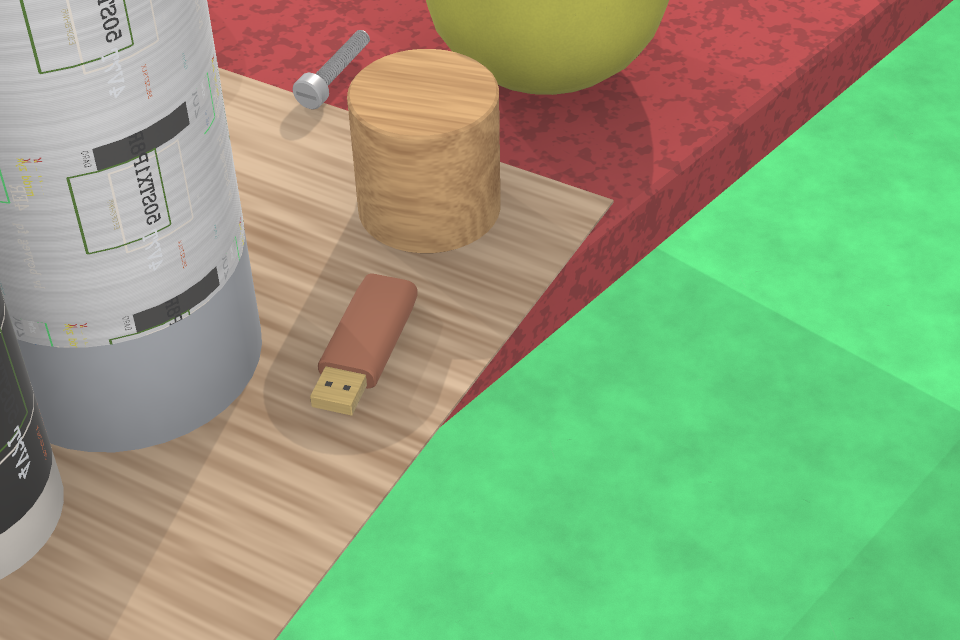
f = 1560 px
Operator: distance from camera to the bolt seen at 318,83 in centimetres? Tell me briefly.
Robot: Somewhere near 52.2cm.
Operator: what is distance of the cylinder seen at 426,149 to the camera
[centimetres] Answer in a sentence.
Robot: The depth is 44.6cm.
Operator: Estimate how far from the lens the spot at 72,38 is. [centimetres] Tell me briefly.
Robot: About 33.2cm.
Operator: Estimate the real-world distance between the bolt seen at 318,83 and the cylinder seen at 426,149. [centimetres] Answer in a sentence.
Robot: My estimate is 9.0cm.
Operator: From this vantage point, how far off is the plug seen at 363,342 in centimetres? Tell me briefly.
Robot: Maybe 43.6cm.
